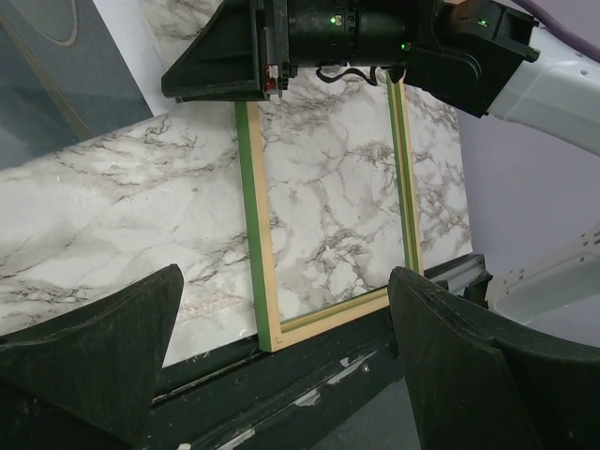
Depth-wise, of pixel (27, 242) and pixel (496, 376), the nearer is pixel (496, 376).
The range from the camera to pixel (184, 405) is 320 millimetres.
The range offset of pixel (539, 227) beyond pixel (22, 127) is 504 millimetres.
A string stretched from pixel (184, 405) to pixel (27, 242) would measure 183 millimetres.
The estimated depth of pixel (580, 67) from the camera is 262 millimetres.
